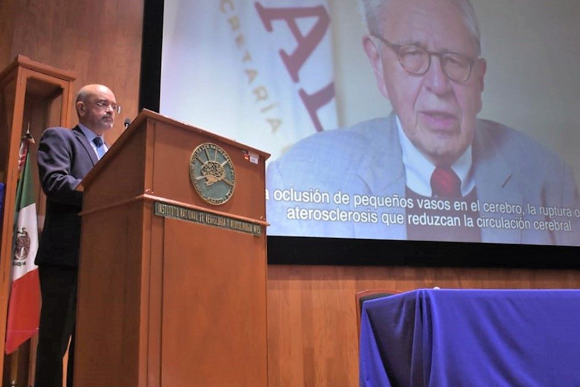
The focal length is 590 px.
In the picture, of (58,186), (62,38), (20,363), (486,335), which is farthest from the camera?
(62,38)

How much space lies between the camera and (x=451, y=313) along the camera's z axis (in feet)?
8.37

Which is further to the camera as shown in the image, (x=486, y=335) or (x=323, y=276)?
(x=323, y=276)

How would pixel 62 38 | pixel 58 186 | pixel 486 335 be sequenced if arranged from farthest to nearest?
1. pixel 62 38
2. pixel 486 335
3. pixel 58 186

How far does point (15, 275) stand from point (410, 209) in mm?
2855

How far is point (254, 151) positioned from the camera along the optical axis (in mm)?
1804

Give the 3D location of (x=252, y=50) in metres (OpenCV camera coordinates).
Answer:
(-0.29, -1.10, 4.53)

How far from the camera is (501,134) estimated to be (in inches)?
205

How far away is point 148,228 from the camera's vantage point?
1.47m

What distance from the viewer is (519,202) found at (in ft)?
16.7

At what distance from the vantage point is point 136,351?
139 cm

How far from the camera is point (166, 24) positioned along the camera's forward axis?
4351 mm

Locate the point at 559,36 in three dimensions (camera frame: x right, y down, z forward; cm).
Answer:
(259, -151, 575)

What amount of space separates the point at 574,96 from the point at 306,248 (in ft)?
10.5

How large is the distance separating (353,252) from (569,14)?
3482 millimetres

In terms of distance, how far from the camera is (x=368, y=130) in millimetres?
4729

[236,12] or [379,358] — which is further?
[236,12]

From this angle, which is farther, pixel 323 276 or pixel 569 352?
pixel 323 276

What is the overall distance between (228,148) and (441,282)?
3442 mm

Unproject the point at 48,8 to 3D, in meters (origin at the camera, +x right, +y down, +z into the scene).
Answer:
(-1.73, -1.32, 4.20)

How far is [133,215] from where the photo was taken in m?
1.50

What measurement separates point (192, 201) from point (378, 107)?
345 cm

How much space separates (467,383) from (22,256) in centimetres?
251
